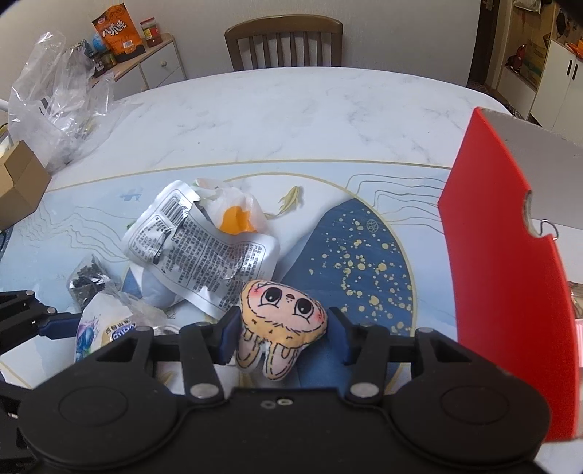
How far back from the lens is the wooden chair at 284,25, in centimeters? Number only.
76.9
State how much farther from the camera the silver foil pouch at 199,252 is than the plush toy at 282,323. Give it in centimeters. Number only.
4.2
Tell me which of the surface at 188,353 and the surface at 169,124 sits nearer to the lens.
surface at 188,353
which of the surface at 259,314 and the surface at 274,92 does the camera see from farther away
surface at 274,92
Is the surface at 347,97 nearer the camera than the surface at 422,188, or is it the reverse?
surface at 422,188
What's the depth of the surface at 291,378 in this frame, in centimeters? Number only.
16.4
